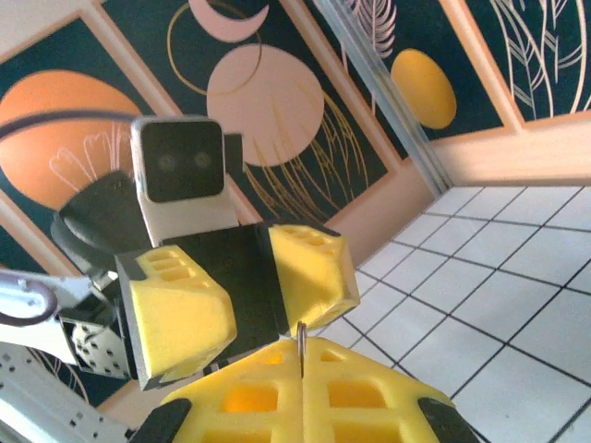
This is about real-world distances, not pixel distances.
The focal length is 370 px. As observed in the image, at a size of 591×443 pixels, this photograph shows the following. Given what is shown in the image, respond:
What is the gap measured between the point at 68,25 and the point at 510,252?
850 millimetres

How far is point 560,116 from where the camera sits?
544 mm

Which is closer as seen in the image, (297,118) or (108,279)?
(108,279)

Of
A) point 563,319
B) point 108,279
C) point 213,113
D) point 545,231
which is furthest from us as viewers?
point 213,113

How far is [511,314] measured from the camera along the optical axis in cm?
44.4

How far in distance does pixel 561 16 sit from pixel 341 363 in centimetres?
58.1

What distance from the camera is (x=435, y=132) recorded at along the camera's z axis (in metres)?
0.806

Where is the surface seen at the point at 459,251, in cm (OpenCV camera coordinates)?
(28.0, 4.5, 61.9)

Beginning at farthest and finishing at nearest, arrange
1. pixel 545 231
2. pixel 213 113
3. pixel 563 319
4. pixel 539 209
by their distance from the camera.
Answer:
pixel 213 113
pixel 539 209
pixel 545 231
pixel 563 319

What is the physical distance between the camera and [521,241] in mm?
542

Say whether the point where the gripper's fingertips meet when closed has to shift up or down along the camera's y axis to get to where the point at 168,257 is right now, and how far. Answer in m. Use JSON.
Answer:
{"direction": "up", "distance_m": 0.021}

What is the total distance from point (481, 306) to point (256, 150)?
52.0 cm

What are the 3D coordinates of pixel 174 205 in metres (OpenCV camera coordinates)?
(-0.064, -0.010, 0.191)

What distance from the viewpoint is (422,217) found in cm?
81.1

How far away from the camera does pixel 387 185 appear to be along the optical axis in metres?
0.865

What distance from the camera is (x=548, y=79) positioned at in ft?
1.713

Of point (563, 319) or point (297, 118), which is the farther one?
point (297, 118)

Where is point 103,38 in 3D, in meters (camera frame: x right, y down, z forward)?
(-0.361, -0.353, 0.681)

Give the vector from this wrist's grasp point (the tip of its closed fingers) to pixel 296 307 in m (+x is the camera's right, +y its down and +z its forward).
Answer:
(-0.001, 0.005, 0.082)

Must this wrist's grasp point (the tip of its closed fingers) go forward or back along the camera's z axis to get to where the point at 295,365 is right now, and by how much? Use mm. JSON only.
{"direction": "back", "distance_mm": 17}

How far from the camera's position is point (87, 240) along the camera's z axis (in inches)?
9.25

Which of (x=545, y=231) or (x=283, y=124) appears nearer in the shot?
(x=545, y=231)

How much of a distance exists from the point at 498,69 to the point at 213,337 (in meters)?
0.647

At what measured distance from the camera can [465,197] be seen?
2.487 feet

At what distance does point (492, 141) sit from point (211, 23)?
0.598 metres

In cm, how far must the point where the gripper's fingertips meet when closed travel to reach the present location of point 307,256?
6.9

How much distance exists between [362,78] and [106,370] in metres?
0.763
